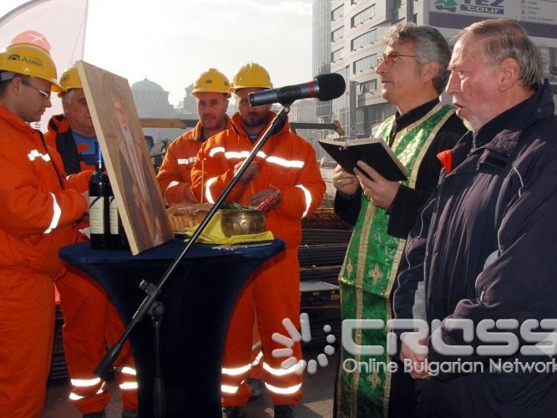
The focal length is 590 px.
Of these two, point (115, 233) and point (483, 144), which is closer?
point (483, 144)

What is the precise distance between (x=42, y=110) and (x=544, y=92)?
8.57 feet

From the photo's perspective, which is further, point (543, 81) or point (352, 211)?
point (352, 211)

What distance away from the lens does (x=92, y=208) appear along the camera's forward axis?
107 inches

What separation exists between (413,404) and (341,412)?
440 millimetres

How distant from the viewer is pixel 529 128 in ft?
6.35

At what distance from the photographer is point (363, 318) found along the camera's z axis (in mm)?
2914

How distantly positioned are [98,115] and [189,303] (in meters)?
0.88

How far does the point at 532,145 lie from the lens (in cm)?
187

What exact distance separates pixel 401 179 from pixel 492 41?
30.1 inches

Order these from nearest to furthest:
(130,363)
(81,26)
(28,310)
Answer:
1. (28,310)
2. (130,363)
3. (81,26)

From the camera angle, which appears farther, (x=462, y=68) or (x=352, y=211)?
(x=352, y=211)

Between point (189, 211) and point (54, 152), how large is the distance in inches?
45.4

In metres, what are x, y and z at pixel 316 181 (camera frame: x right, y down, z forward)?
(0.28, -0.20, 4.29)

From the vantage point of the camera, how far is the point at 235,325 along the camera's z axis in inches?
164

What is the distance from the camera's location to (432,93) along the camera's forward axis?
114 inches

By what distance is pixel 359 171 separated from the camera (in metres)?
2.72

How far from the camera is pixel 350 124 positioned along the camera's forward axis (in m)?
77.0

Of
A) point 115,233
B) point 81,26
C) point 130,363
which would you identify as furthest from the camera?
point 81,26

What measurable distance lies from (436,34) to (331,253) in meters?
3.67

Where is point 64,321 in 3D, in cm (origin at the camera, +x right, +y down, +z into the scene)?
(-147, 77, 402)

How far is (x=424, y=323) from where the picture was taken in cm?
220

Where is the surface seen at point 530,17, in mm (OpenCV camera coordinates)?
(27612, -20919, 66332)
